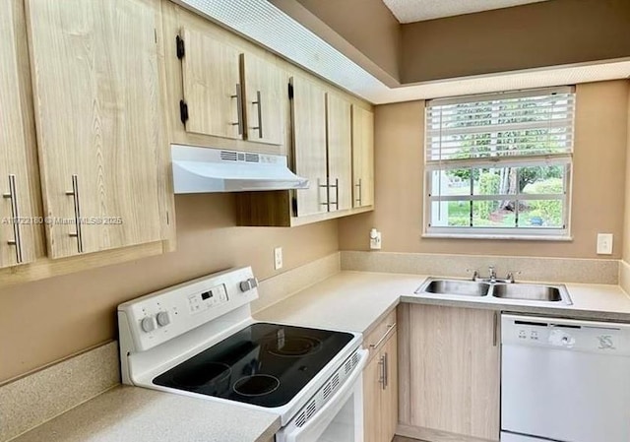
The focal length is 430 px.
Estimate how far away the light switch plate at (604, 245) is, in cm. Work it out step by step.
Edges: (604, 233), (604, 255)
Real size ≈ 13.5 cm
Size in the image = 255 - 233 = 22 px
Distance = focal length × real size / size in the image = 430 × 13.5 / 22 = 263.9 cm
